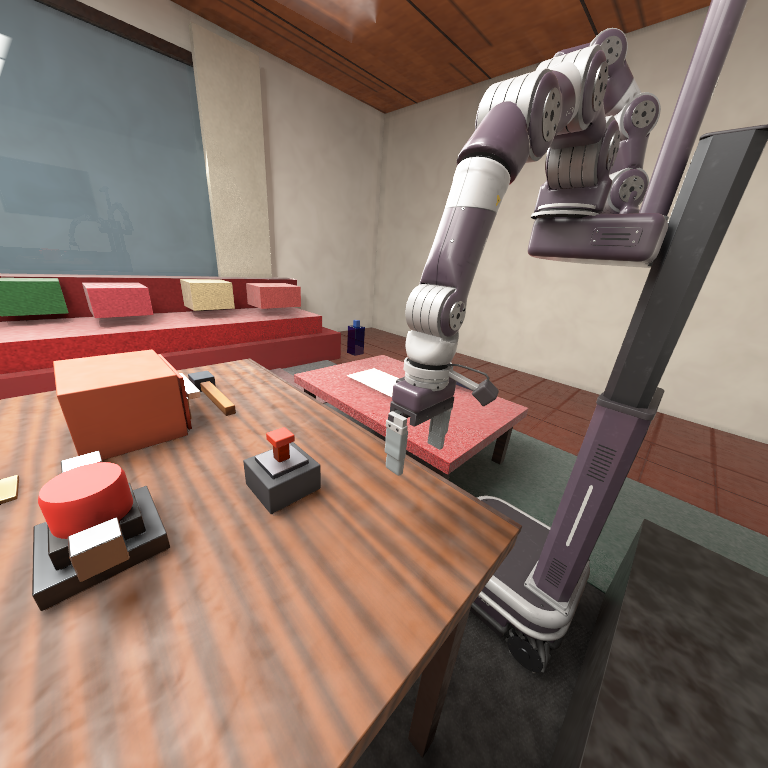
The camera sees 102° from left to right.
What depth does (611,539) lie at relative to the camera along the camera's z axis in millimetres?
1480

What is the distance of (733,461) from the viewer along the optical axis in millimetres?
2275

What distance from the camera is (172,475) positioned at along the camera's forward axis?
1.926 ft

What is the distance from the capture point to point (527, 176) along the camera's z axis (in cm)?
336.3

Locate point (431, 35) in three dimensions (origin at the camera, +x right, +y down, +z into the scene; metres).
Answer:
(0.435, -3.192, 2.829)

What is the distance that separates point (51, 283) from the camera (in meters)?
2.313

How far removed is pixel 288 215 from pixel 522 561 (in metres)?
4.339

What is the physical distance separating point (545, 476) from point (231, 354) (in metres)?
2.720

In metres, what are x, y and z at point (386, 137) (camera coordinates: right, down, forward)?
(0.037, -3.604, 4.517)

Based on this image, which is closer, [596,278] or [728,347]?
[728,347]

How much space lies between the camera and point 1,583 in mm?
387

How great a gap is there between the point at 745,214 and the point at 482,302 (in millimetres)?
2248

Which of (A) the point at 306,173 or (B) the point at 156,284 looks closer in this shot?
(B) the point at 156,284

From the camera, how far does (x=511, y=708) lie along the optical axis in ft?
2.928

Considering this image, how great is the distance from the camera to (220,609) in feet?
1.241

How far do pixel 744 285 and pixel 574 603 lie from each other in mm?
3118

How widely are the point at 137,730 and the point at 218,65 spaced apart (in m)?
4.399

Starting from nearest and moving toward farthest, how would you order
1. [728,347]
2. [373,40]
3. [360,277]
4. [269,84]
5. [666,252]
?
[666,252] < [728,347] < [373,40] < [269,84] < [360,277]

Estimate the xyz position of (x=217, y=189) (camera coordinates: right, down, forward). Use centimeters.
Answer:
(-171.5, -200.4, 318.2)

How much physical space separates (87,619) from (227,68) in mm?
4321

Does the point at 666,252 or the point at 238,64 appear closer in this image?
the point at 666,252

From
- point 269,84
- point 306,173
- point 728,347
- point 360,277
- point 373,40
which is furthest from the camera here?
point 360,277

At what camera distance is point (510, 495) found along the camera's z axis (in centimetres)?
171.2
